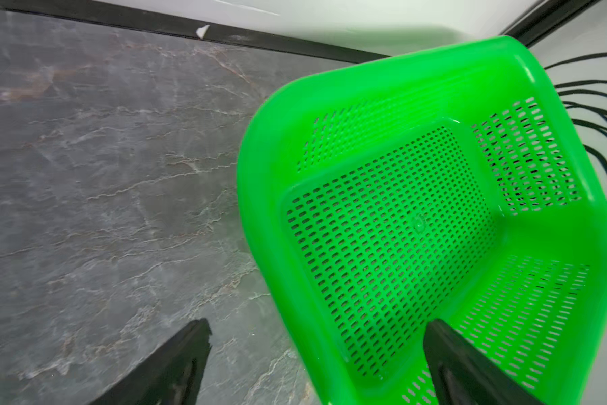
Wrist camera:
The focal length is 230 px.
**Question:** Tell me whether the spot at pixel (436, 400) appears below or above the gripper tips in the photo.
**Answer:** below

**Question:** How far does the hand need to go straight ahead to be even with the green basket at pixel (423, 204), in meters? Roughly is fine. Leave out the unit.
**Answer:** 0.18

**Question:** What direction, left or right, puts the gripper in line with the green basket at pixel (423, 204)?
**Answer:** right

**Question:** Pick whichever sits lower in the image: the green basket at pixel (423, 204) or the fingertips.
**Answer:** the fingertips

